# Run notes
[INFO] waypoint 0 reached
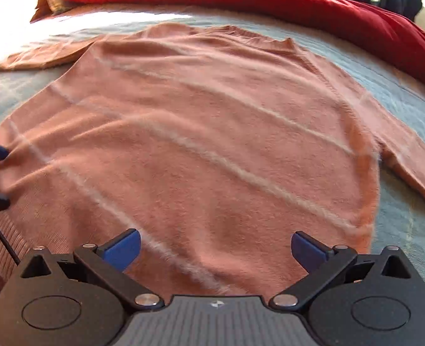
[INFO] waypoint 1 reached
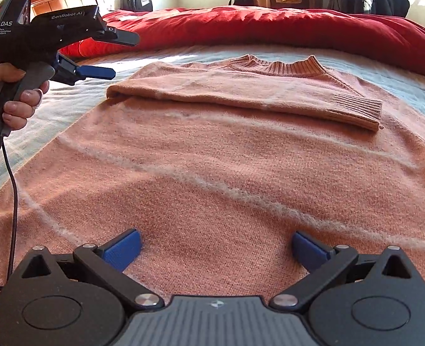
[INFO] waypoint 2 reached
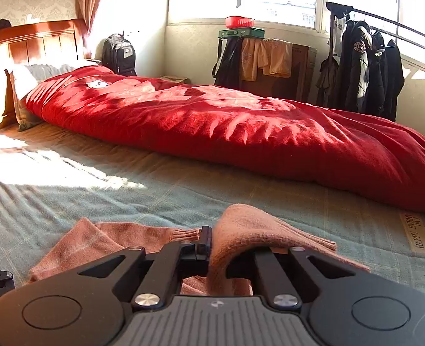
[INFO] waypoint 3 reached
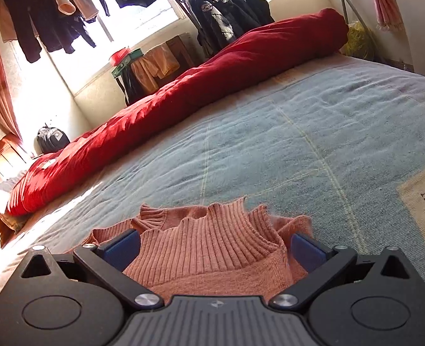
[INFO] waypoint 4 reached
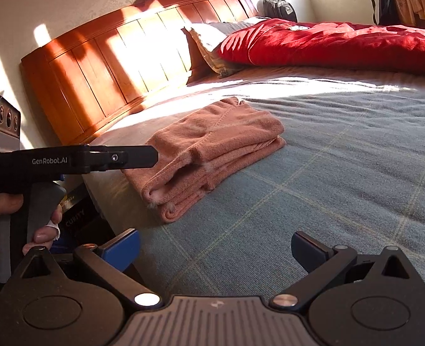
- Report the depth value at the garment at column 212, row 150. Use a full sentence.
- Measured from the camera, the garment at column 212, row 150 is 32.5 centimeters away.
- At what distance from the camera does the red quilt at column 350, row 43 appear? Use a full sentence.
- Seen from the camera, the red quilt at column 350, row 43 lies at a depth of 57.5 centimeters.
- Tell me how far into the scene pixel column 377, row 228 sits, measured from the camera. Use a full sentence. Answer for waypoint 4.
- From where the picture was taken, pixel column 377, row 228 is about 18.8 centimeters away.
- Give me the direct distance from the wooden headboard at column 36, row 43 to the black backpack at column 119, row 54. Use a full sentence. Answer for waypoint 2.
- Measured point to point, the wooden headboard at column 36, row 43 and the black backpack at column 119, row 54 are 71.0 centimeters apart.
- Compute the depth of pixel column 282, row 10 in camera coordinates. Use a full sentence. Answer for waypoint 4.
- In camera coordinates, pixel column 282, row 10 has a depth of 146.5 centimeters.
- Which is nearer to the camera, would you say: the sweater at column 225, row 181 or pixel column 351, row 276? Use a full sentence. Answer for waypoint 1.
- Measured from the camera, the closer of the sweater at column 225, row 181 and pixel column 351, row 276 is pixel column 351, row 276.
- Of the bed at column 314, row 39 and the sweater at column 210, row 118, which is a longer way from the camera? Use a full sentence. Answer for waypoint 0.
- Of the bed at column 314, row 39 and the sweater at column 210, row 118, the one with the larger depth is the bed.
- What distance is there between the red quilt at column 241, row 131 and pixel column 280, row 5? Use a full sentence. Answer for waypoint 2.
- The vector from the red quilt at column 241, row 131 to pixel column 280, row 5 has a length of 190.9 centimeters.
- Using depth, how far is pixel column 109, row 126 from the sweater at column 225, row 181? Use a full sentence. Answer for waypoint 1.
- A straight line from pixel column 109, row 126 to the sweater at column 225, row 181 would be 18.2 centimeters long.
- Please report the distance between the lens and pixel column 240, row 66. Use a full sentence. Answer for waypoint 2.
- From where the picture was taken, pixel column 240, row 66 is about 153.4 centimeters away.
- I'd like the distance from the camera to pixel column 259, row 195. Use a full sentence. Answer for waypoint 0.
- Pixel column 259, row 195 lies at roughly 19.1 centimeters from the camera.
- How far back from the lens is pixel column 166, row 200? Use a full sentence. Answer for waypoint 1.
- The z-distance from the camera to pixel column 166, row 200 is 16.8 centimeters.
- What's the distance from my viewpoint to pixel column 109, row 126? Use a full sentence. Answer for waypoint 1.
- The range from the camera to pixel column 109, row 126 is 27.1 centimeters.
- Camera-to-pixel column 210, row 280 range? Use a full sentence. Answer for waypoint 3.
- Pixel column 210, row 280 appears at a camera distance of 16.7 centimeters.
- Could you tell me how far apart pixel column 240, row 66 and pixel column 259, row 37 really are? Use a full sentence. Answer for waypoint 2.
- The 3D distance between pixel column 240, row 66 and pixel column 259, row 37 comes to 25.5 centimeters.
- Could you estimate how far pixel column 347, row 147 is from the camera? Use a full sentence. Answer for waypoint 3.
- Seen from the camera, pixel column 347, row 147 lies at a depth of 24.6 centimeters.
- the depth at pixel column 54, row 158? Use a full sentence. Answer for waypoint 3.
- The distance between the lens and pixel column 54, row 158 is 113.6 centimeters.
